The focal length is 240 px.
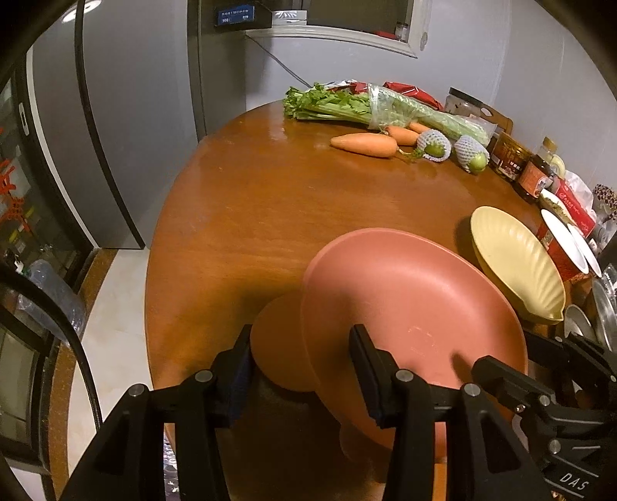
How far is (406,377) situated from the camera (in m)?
0.075

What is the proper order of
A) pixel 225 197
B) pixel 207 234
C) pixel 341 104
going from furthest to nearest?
pixel 341 104
pixel 225 197
pixel 207 234

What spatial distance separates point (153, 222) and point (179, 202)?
951 mm

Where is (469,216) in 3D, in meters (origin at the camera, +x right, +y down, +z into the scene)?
(0.196, -0.063, 0.231)

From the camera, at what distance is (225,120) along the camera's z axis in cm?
84.2

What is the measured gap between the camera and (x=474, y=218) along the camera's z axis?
0.599 ft

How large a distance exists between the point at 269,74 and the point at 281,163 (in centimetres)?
115.8

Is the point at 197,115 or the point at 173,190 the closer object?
the point at 173,190

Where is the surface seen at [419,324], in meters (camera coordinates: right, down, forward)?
(0.072, 0.035, 0.136)

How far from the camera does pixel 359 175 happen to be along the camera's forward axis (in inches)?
9.89

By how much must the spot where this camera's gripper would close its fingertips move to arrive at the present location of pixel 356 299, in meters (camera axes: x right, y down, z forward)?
(0.029, -0.017, 0.004)

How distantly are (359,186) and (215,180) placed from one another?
0.154 meters

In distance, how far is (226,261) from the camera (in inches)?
6.36

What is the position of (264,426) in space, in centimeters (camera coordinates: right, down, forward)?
(-2.1, 7.9, 9.9)

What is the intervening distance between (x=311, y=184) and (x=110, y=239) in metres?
1.371

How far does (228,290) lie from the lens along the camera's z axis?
0.484ft

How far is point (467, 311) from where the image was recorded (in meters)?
0.138

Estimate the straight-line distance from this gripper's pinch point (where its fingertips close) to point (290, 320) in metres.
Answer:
0.027

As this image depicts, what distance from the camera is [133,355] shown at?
29.66 inches

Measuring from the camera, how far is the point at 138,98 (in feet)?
1.530

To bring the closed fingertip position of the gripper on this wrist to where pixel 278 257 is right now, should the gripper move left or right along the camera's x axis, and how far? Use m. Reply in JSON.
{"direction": "left", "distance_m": 0.019}

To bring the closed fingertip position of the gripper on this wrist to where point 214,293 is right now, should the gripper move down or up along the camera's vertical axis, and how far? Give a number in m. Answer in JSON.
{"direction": "up", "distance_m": 0.019}

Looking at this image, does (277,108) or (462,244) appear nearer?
(462,244)

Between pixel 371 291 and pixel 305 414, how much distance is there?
81 millimetres

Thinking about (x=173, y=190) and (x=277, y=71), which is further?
(x=277, y=71)

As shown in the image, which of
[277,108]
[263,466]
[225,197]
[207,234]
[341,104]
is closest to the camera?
[263,466]

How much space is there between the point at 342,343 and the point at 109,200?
122.1cm
